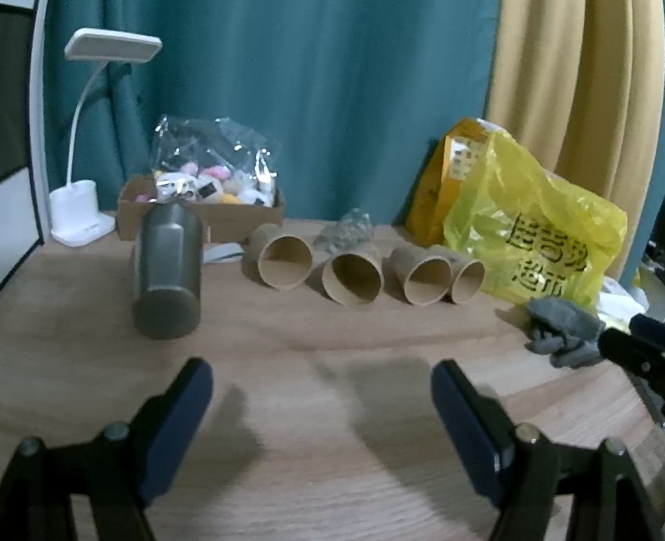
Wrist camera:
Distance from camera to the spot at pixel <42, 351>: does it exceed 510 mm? no
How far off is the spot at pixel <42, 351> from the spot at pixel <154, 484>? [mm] approx. 307 mm
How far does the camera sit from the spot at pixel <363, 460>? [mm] approx. 238 mm
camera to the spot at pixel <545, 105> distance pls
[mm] approx. 592 mm
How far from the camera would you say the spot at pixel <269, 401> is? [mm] approx. 274 mm
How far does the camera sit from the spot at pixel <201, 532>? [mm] approx. 160 mm
